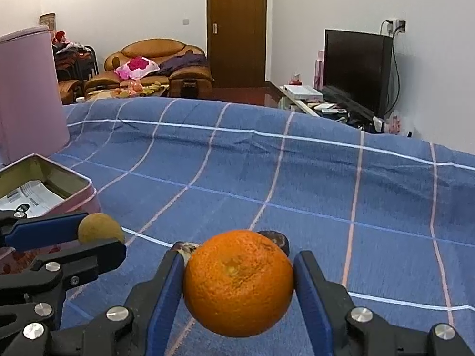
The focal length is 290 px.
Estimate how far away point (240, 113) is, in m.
0.37
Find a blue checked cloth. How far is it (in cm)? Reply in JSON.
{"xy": [425, 229], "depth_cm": 25.1}
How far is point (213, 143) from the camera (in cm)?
35.5
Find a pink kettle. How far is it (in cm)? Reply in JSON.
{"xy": [25, 106], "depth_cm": 35.9}
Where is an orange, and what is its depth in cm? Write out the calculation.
Location: (237, 276)
Edge pixels: (183, 283), (293, 283)
Size in the image = 293 − 183 = 110 px
Physical size ≈ 4.3 cm
Depth = focal length × physical size ÷ size in the image = 290 × 4.3 ÷ 110 = 11.3 cm
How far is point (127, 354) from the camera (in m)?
0.06
